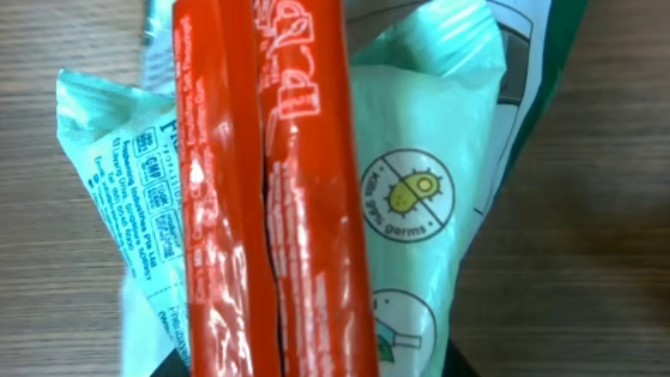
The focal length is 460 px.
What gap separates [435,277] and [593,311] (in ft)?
0.41

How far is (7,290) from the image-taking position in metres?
0.17

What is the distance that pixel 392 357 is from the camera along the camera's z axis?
6.4 centimetres

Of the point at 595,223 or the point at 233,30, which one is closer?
the point at 233,30

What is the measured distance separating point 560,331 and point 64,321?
180mm

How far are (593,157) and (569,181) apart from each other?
1.1 centimetres

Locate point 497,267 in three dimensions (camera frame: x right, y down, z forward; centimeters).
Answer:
(5.5, 2.7, 16.0)

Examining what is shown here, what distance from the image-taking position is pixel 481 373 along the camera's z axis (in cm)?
16.4

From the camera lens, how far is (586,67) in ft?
0.50

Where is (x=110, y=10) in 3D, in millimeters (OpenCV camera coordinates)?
(-81, -64, 159)

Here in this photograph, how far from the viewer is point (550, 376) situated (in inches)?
6.42

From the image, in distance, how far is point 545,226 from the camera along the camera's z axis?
6.23 inches

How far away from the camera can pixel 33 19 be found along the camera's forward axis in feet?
0.53

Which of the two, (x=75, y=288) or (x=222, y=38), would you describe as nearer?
(x=222, y=38)

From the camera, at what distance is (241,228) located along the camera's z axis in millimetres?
56

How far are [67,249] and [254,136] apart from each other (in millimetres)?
145

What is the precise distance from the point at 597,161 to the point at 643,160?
0.01 metres

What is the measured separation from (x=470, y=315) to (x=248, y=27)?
0.14m

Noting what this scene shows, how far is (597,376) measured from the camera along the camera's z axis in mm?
162

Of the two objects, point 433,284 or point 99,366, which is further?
point 99,366

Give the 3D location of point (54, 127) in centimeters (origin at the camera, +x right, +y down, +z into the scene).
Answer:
(-10.4, -2.2, 16.3)
